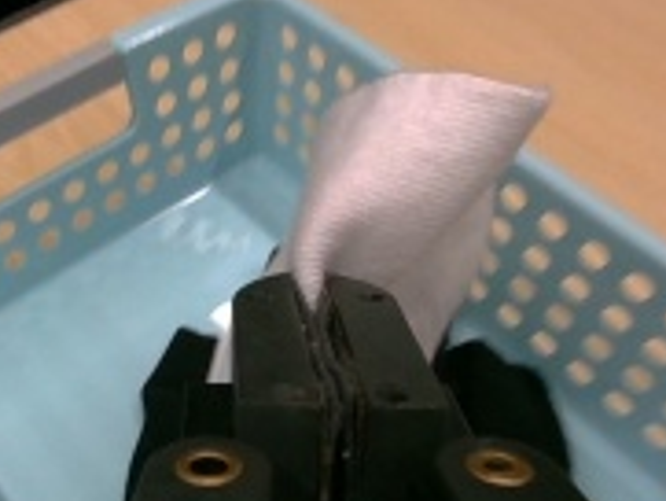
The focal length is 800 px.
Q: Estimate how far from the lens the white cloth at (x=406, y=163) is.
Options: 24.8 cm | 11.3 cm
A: 11.3 cm
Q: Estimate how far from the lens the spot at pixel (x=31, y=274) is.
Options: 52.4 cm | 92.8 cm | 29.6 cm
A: 29.6 cm
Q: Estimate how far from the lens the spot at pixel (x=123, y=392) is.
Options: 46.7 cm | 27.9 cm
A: 27.9 cm
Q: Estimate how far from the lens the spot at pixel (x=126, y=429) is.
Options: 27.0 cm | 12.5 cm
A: 27.0 cm
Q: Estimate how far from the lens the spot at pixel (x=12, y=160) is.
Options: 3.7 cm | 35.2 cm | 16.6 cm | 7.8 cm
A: 35.2 cm
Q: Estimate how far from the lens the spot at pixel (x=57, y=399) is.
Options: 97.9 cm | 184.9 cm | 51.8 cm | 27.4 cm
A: 27.4 cm
